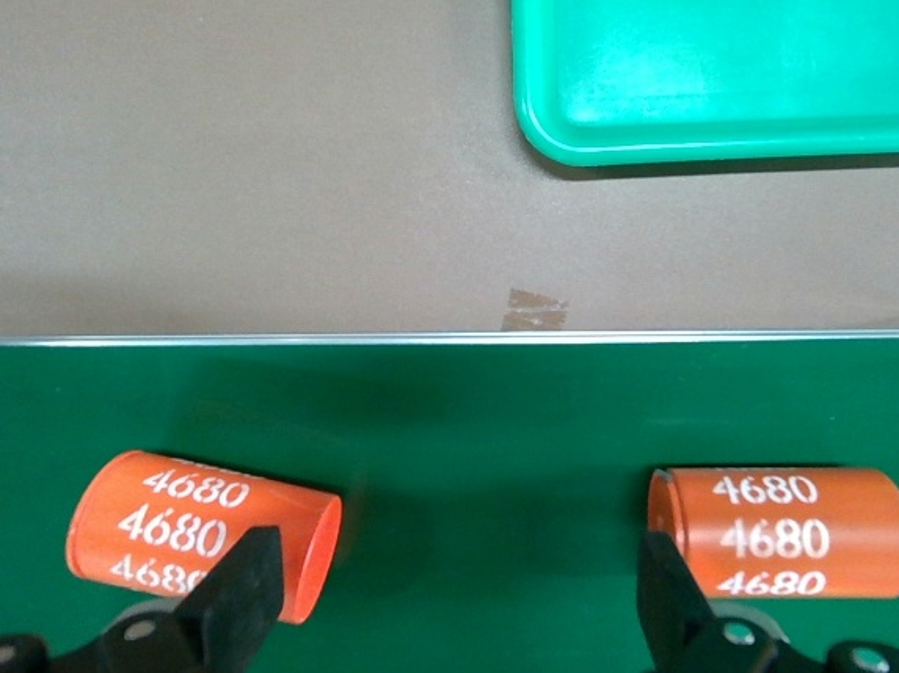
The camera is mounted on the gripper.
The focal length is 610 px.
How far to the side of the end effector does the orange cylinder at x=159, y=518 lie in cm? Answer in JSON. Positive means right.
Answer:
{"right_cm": -10.1}
